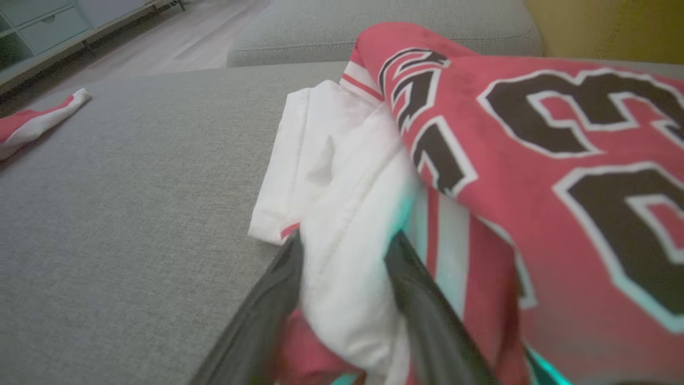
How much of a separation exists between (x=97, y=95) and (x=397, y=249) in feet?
1.35

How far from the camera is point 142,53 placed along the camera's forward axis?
166.1 centimetres

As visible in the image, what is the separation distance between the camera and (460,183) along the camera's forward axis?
69mm

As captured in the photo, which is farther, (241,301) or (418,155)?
(241,301)

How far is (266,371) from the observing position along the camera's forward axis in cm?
6.4

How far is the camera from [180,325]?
0.10 meters

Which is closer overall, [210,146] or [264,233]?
[264,233]

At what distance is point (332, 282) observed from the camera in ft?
0.27

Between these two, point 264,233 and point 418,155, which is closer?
point 418,155

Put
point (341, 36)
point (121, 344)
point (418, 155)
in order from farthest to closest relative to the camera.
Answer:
point (341, 36) → point (121, 344) → point (418, 155)

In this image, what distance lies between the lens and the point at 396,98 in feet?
0.32

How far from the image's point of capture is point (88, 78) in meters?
1.50

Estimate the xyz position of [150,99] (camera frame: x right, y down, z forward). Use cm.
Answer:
(-19.4, -11.6, 26.1)

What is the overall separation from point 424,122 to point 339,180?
39mm

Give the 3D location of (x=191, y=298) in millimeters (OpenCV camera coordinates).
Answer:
(-65, 36, 111)

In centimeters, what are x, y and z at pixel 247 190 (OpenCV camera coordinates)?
(-5.3, -1.3, 14.7)

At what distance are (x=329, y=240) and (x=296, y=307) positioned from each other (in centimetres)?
2.3

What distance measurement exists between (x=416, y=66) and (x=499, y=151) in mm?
50

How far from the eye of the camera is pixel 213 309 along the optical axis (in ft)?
0.35

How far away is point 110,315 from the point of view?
0.11 meters

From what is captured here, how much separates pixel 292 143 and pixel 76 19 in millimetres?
2507

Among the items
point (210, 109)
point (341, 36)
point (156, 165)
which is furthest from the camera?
point (341, 36)

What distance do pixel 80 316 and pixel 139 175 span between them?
9.3cm
